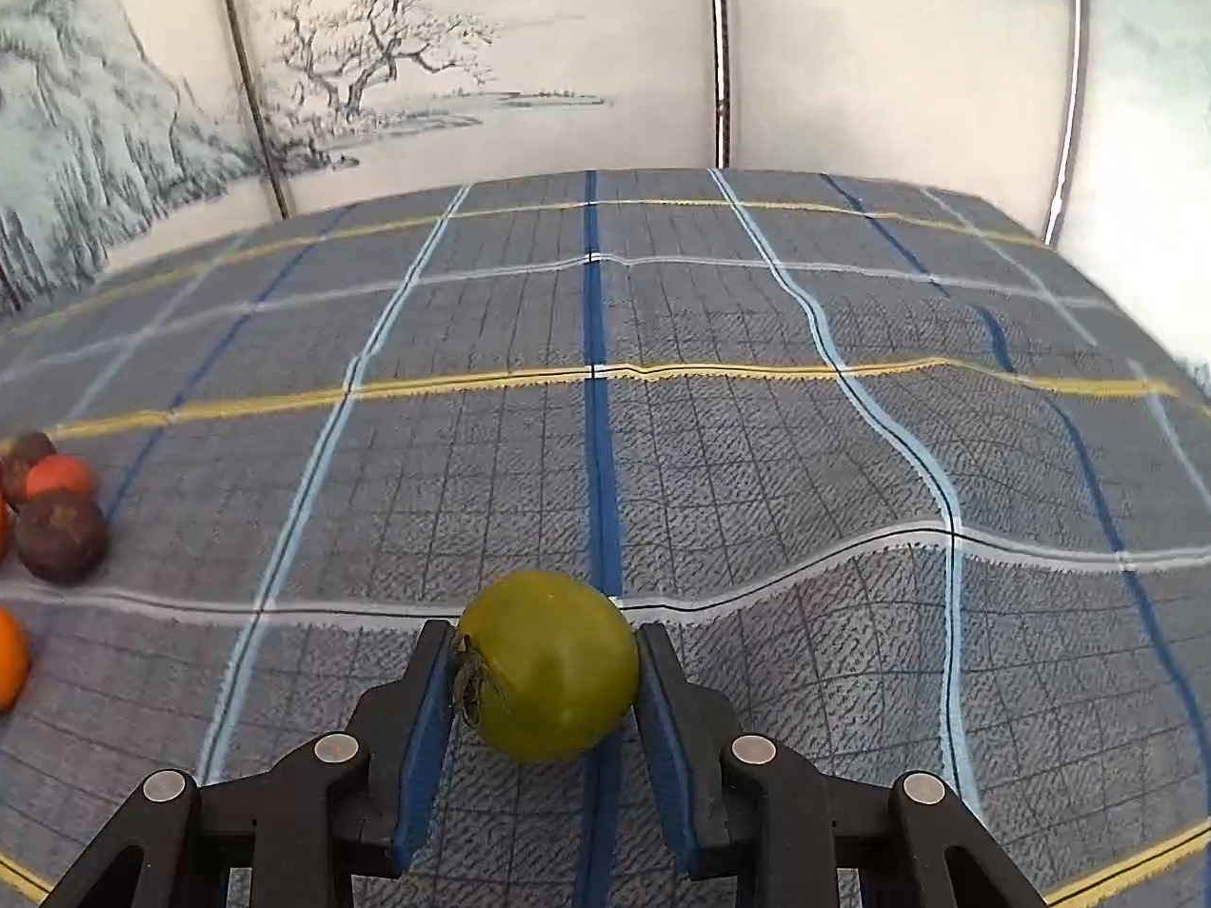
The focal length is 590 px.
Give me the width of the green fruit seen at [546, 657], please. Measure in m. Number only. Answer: 0.03
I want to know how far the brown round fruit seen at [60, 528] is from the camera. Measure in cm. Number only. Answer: 17
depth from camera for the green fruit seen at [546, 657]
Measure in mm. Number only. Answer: 101
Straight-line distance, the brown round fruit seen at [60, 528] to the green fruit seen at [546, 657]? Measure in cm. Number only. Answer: 20
